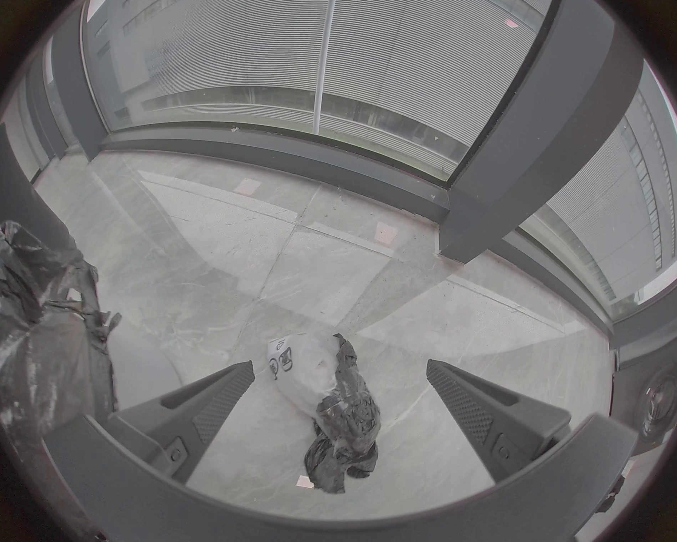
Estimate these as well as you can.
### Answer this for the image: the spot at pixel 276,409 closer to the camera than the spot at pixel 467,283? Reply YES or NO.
YES.

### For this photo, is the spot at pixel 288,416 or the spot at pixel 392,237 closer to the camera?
The spot at pixel 288,416.

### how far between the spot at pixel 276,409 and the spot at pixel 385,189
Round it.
Approx. 0.39 m.

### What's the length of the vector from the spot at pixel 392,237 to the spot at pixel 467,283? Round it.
Approx. 0.17 m.

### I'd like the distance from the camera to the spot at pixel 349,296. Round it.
Approx. 0.27 m.

